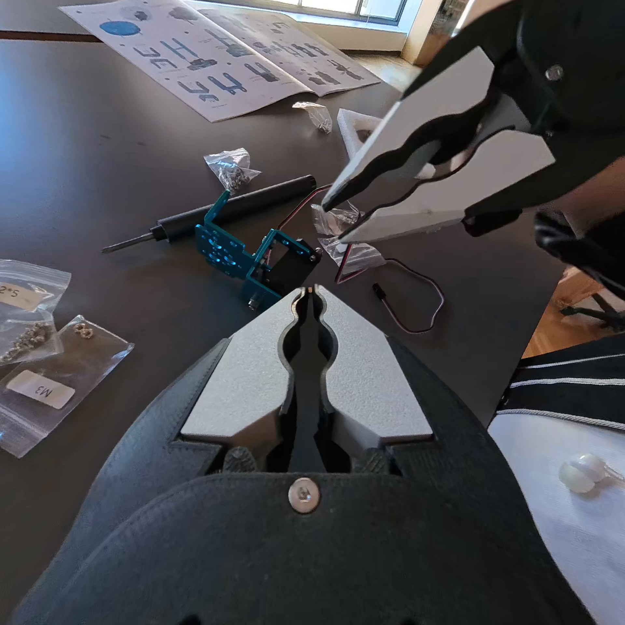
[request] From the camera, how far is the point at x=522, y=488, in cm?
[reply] 15.9 centimetres.
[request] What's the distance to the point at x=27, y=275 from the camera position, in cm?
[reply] 14.3 centimetres.
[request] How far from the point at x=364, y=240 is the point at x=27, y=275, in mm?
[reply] 187 millimetres.
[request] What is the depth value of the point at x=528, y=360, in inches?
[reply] 9.1 inches.
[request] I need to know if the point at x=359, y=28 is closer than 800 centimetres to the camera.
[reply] Yep.
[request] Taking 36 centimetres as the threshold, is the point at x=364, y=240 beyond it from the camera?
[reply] Nope.
